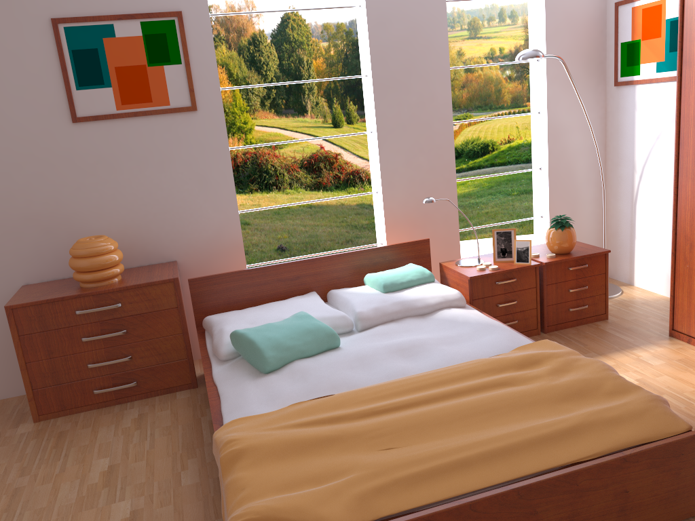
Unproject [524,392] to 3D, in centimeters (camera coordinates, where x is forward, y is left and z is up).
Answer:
(211, -62, -46)

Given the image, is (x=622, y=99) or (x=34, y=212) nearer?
(x=34, y=212)

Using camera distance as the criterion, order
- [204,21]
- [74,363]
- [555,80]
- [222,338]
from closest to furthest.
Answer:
[222,338] < [74,363] < [204,21] < [555,80]

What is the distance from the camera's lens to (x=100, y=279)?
120 inches

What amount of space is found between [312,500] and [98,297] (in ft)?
5.99

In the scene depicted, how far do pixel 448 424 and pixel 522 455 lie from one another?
0.27 m

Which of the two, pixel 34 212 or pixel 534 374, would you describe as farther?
pixel 34 212

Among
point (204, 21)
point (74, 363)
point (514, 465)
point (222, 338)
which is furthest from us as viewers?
point (204, 21)

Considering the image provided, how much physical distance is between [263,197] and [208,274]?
7.22 feet

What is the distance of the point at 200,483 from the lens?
2.37 m

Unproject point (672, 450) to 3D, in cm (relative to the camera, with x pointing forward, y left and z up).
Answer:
(182, -98, -57)

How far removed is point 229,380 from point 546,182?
263 centimetres

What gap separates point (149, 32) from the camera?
3178mm

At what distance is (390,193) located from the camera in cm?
376

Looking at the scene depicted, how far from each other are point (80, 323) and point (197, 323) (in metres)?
0.60

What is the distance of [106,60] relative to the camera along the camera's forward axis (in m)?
3.15

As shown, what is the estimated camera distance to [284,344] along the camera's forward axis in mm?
2616

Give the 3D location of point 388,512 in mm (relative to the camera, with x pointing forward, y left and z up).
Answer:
(1619, -110, -678)

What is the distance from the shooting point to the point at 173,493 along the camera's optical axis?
2323 millimetres

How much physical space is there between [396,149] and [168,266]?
153 cm

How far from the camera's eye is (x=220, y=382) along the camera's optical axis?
2.55m

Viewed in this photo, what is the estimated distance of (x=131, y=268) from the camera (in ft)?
11.1

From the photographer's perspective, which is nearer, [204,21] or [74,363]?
[74,363]
